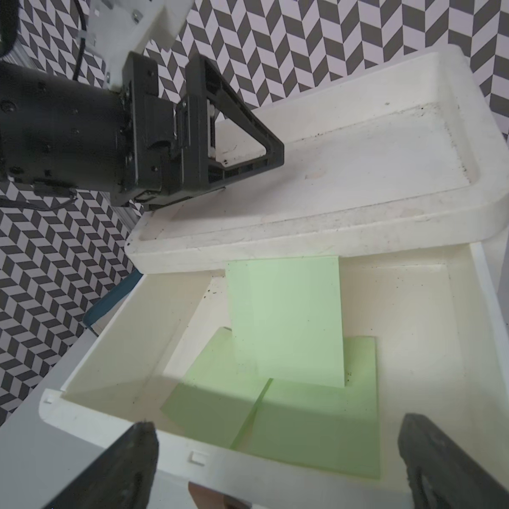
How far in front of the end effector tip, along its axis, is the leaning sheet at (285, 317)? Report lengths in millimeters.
97 mm from the fingertips.

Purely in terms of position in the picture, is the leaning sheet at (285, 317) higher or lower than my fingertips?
In the picture, the leaning sheet at (285, 317) appears higher than the fingertips.

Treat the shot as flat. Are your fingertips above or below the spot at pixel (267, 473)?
The fingertips appear above the spot at pixel (267, 473) in the shot.

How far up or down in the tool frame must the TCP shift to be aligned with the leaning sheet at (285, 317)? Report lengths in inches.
Go 1.2 in down.

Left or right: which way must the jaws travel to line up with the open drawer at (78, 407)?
I'm going with left.

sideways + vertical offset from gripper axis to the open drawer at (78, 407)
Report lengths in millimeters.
You'd move 115 mm to the left and 66 mm down.

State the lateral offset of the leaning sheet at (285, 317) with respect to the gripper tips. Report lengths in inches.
0.6 in to the right or so.

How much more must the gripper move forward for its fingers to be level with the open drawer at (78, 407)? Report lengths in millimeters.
Around 58 mm to go.

